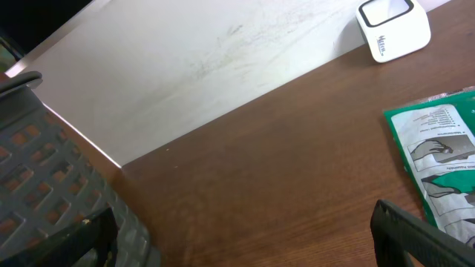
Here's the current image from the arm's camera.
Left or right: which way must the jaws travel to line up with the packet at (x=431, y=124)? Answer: Right.
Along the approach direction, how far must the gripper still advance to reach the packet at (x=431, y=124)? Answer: 17 cm.
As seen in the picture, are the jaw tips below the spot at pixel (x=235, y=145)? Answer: Yes.
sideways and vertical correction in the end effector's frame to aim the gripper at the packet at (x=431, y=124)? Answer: Right by 21 cm; down by 4 cm.
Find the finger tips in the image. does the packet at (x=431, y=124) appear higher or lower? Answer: Higher.
